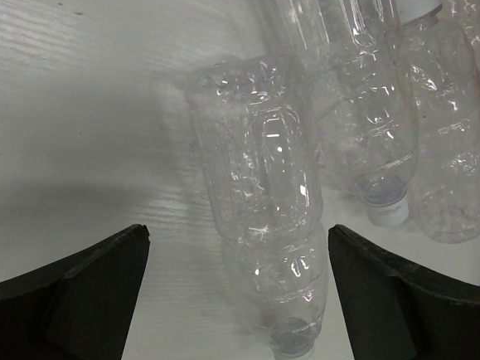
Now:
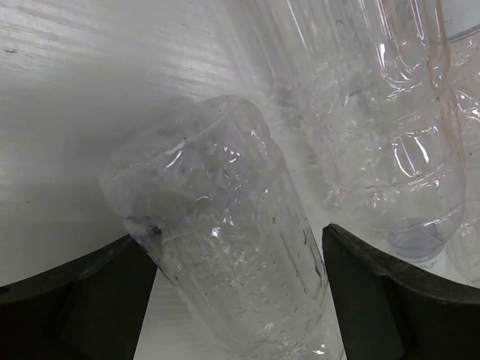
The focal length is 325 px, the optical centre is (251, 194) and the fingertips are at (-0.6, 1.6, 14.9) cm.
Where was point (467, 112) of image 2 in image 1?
[420, 81]
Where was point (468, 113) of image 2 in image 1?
[420, 82]
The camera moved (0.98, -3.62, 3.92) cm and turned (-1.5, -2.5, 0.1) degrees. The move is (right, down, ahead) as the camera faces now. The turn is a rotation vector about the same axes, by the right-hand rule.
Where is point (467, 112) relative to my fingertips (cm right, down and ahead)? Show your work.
Same point in image 1: (420, 81)
Lens distortion: small
With the camera's turn undone = (420, 81) rotated by (1.5, 2.5, -0.1) degrees = (440, 68)
Disparity in y = 68 − 112 = -44 px
Pixels from centre = 68 − 194 = -126 px
Depth = (focal length × move down − pixels from centre × move ahead) / disparity = (325 × (-3.62) − (-126) × 3.92) / (-44) = (-1176.5 − (-493.92)) / (-44) = -682.58 / (-44) = 15.5 cm
Right of the camera = (x − centre x) × depth / focal length = (467 − 251) × 15.5 / 325 = 10.3 cm
Down from the camera = (y − centre y) × depth / focal length = (112 − 194) × 15.5 / 325 = -3.9 cm
Offset = (right, down, depth) − fingertips = (10.3, -3.9, 15.5) − (-0.6, 1.6, 14.9) = (10.9, -5.5, 0.6) cm
Is that point where the fingertips would close? no
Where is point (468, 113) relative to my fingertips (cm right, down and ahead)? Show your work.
Same point in image 1: (420, 82)
Lens distortion: small
With the camera's turn undone = (420, 82) rotated by (1.5, 2.5, -0.1) degrees = (440, 69)
Disparity in y = 69 − 113 = -44 px
Pixels from centre = 69 − 194 = -125 px
Depth = (focal length × move down − pixels from centre × move ahead) / disparity = (325 × (-3.62) − (-125) × 3.92) / (-44) = (-1176.5 − (-490)) / (-44) = -686.5 / (-44) = 15.6 cm
Right of the camera ≈ 10.6 cm
Down from the camera ≈ -4.0 cm
Offset = (right, down, depth) − fingertips = (10.6, -4.0, 15.6) − (-0.6, 1.6, 14.9) = (11.2, -5.6, 0.7) cm
Is that point where the fingertips would close? no
